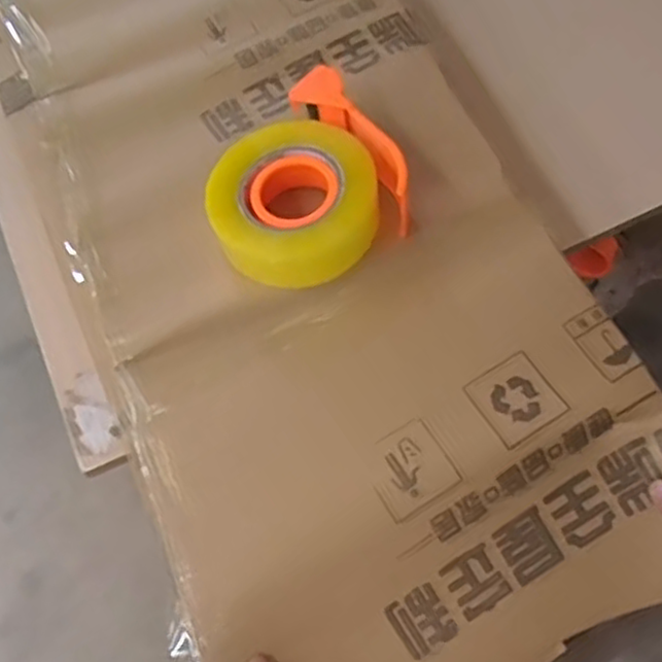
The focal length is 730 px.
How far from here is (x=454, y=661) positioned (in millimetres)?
527

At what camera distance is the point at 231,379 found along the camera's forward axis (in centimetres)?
56.5

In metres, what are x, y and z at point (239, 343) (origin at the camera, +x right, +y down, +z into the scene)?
(-0.072, 0.010, 0.574)

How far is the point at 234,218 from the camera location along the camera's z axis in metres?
0.571

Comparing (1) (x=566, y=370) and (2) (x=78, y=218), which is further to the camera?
(2) (x=78, y=218)

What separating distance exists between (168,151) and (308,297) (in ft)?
0.680

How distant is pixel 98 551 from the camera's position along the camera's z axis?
1.285 m

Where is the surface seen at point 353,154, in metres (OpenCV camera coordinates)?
(0.018, -0.140, 0.581)

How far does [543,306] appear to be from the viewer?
1.875 ft

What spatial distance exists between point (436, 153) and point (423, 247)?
0.094 m

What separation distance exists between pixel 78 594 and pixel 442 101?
3.468 feet

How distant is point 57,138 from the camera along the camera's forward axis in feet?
2.225

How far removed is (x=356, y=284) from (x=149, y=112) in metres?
0.271

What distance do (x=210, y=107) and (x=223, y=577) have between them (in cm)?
41.2

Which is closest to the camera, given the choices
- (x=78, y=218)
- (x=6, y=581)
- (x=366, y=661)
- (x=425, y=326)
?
(x=366, y=661)

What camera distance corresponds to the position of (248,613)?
51.3 centimetres

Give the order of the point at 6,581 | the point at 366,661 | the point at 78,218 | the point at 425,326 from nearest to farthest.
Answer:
1. the point at 366,661
2. the point at 425,326
3. the point at 78,218
4. the point at 6,581

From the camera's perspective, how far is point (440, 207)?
606 mm

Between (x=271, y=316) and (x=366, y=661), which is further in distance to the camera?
(x=271, y=316)

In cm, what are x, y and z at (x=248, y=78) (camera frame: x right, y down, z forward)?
(-7.7, -23.6, 68.2)

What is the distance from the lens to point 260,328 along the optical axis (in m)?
0.575

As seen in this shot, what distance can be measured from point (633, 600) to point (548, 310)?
222mm

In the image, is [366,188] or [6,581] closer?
[366,188]
